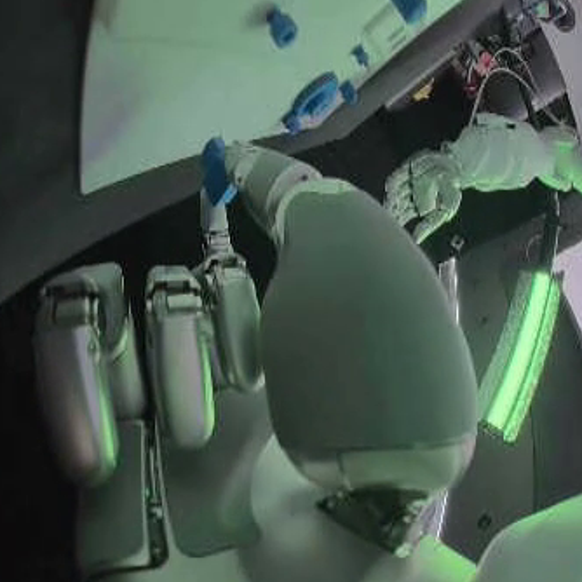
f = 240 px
How far back from the lens is pixel (164, 56)?
=> 0.078m
What's the depth to pixel (136, 7)?
=> 0.045m
Now find how far pixel (103, 196) is from pixel (164, 56).
=> 0.130m
Checking: how far is pixel (246, 81) from my camera right now?
=> 0.144m
Depth check: which is nearer the camera, pixel (100, 152) or pixel (105, 75)?
=> pixel (105, 75)
How far into the scene is pixel (166, 37), counting from the camera?
=> 0.067m
